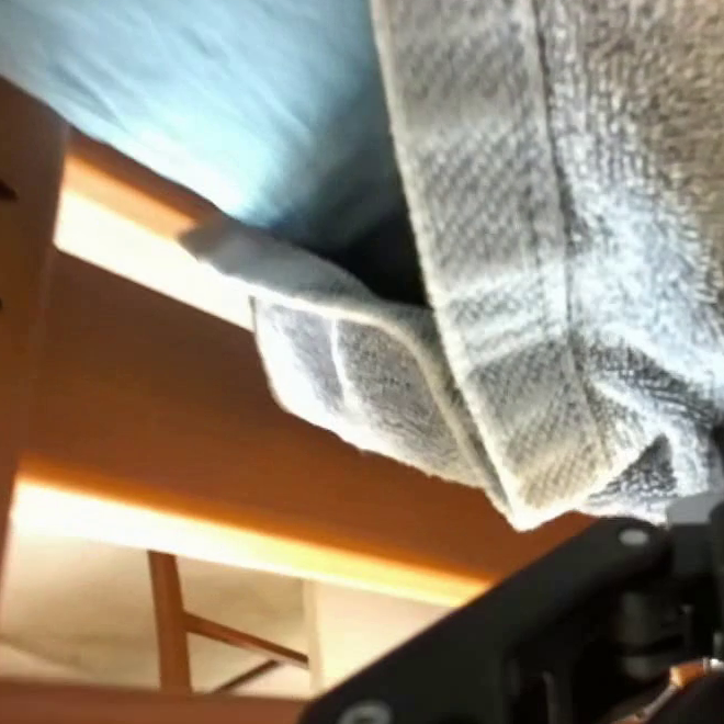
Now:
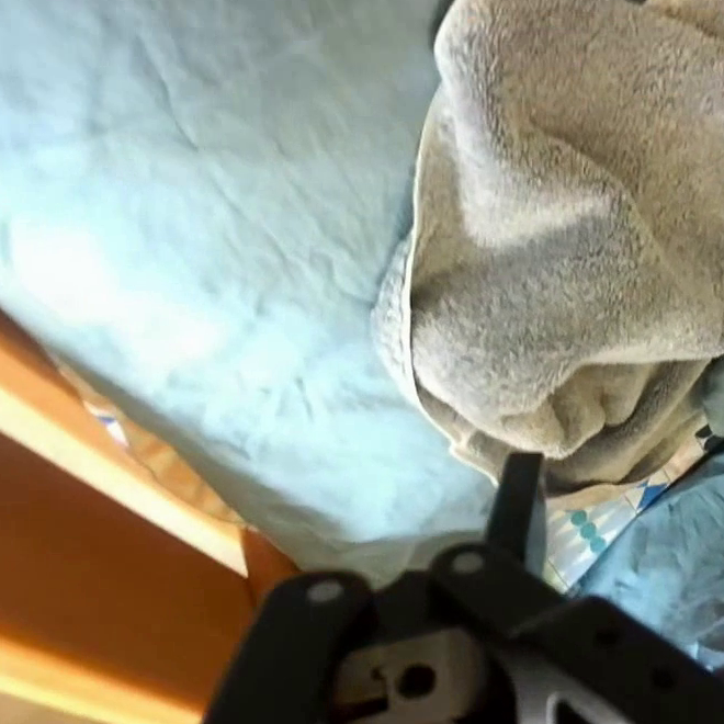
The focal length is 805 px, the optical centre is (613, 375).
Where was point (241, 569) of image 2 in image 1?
hidden
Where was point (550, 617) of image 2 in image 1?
on the gripper
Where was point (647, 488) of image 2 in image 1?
out of view
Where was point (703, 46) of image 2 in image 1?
out of view
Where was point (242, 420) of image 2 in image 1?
hidden
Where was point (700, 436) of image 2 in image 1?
out of view
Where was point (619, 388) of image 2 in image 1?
out of view
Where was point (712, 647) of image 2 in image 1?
out of view
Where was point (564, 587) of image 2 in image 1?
out of view
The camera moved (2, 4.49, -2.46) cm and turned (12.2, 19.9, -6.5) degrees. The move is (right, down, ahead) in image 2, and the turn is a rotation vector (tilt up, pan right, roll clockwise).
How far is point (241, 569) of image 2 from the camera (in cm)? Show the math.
Match in image 1: hidden, so can't triangulate
Depth by eye ≈ 52.1 cm
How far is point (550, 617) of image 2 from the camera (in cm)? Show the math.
Match in image 1: it moves with the camera, so can't triangulate
Depth by eye ≈ 9.5 cm
